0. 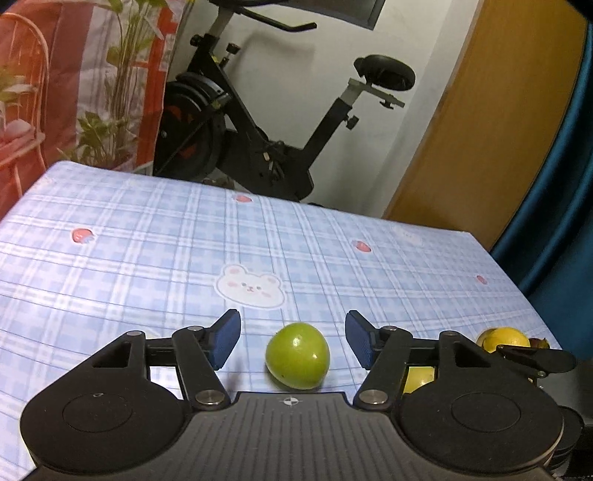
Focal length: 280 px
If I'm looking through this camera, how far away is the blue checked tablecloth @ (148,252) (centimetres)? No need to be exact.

~24 cm.

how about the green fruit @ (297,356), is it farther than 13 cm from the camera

Yes.

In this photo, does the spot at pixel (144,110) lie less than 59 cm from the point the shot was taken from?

No.

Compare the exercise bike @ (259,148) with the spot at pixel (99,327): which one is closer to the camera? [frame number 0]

The spot at pixel (99,327).

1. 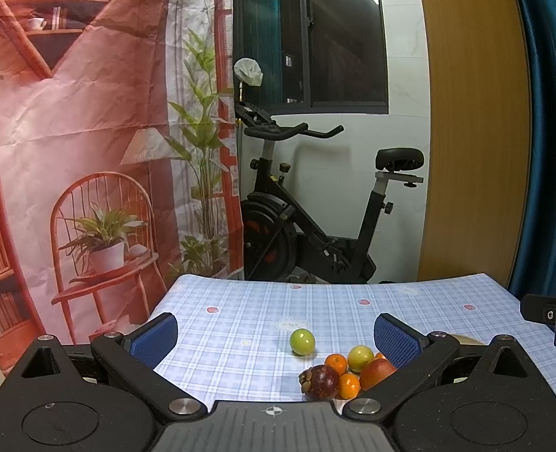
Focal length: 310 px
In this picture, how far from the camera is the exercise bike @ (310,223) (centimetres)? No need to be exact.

~137 cm.

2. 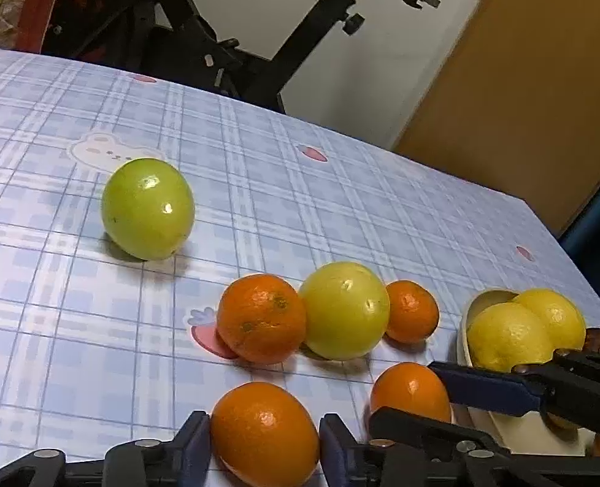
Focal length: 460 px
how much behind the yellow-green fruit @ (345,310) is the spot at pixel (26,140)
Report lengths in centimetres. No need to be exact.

~6 cm.

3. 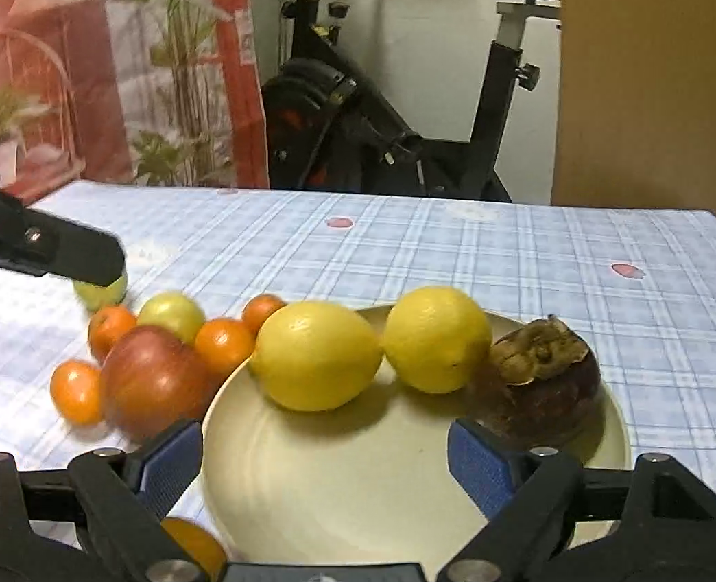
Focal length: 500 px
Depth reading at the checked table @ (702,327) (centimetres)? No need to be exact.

~31 cm.

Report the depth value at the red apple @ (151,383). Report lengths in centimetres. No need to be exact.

~22 cm.

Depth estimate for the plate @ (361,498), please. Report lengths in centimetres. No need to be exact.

~21 cm.

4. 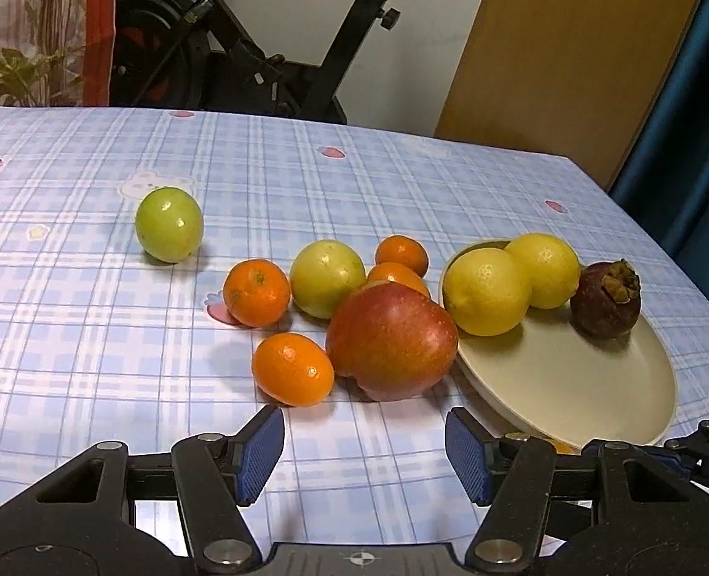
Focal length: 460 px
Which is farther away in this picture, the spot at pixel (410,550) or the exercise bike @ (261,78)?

The exercise bike @ (261,78).

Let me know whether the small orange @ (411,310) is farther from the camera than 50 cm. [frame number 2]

No.

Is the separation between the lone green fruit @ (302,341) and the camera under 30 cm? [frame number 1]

No.

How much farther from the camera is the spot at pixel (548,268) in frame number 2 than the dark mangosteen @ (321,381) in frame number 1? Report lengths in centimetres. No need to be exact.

12 cm.

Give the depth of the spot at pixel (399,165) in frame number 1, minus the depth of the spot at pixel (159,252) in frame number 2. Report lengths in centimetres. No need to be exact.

86 cm.

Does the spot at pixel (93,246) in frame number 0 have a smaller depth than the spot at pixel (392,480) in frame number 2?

No.

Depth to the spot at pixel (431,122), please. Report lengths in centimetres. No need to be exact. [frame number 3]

~137 cm.

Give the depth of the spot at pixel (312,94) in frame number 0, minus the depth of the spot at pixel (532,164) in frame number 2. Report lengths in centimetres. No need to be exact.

42 cm.

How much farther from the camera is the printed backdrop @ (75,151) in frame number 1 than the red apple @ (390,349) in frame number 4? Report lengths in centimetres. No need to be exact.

51 cm.

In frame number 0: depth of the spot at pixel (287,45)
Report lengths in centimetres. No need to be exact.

~94 cm.

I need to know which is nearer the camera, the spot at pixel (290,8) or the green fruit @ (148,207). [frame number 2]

The green fruit @ (148,207).

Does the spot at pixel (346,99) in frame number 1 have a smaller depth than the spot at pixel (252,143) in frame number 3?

No.

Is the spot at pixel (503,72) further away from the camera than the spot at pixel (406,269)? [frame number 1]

No.

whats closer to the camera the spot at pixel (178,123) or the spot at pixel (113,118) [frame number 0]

The spot at pixel (113,118).

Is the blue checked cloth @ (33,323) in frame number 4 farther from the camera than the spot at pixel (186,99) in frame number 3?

No.

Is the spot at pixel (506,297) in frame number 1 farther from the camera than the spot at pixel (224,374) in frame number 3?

Yes.

